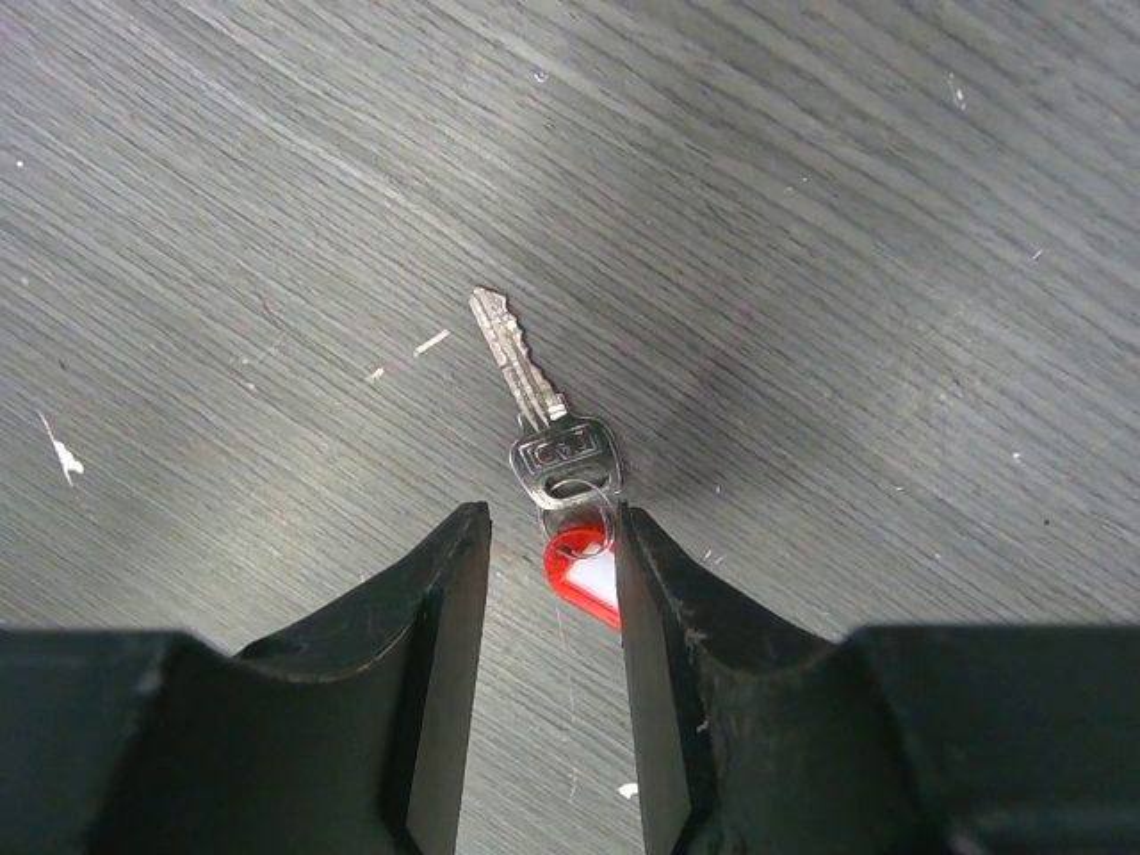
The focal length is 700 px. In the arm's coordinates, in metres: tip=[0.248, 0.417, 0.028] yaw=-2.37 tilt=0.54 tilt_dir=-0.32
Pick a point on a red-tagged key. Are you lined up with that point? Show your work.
Red-tagged key: pixel (567, 465)
Spot straight below the gripper: (564, 495)
Error right in the image ≈ 0.001 m
Error up in the image ≈ 0.008 m
Image right, in the arm's axes = (cos(yaw), sin(yaw)) = (cos(-2.37), sin(-2.37)) = (-0.717, -0.697)
Image up, in the arm's axes = (-sin(yaw), cos(yaw)) = (0.697, -0.717)
Move = error right * image right + error up * image up = 0.001 * (-0.717, -0.697) + 0.008 * (0.697, -0.717) = (0.005, -0.006) m
Goal = tip + move = (0.248, 0.417) + (0.005, -0.006) = (0.253, 0.411) m
Distance to move = sqrt(0.005^2 + (-0.006)^2) = 0.008 m
Lined up (within 0.02 m)? 0.008 < 0.02, so yes
